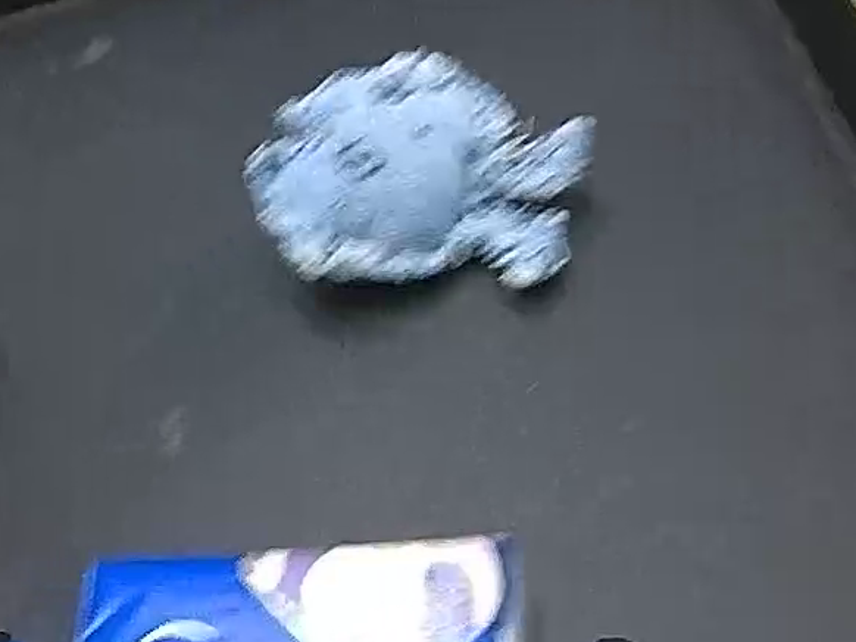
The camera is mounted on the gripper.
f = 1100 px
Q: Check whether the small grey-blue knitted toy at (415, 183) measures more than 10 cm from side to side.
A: Nope.
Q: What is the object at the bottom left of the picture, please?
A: A blue and white package, partly cut off
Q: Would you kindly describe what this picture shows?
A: A light blue, fuzzy-looking item shaped like a fish lies on a dark grey surface, with part of a blue and white package at the bottom edge.
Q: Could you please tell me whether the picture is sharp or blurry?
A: The picture is blurry, with visible motion streaks.
